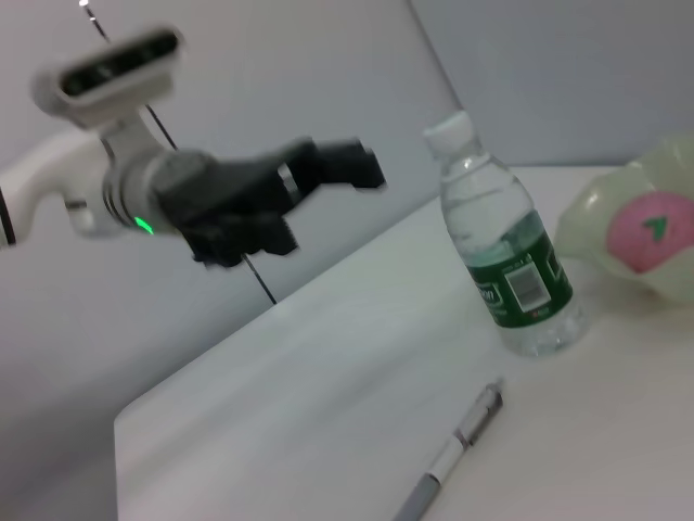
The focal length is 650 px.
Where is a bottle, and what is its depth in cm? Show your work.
Position in the image: (508, 259)
Endpoints: (442, 121), (556, 348)
Size in pixels = √((556 − 442)² + (348 − 121)²) = 254 px
Real size ≈ 17.4 cm
Depth = focal length × real size ÷ size in pixels = 650 × 17.4 ÷ 254 = 44.5 cm
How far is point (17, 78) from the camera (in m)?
0.73
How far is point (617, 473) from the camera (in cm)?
34.0
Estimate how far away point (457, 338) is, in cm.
54.7
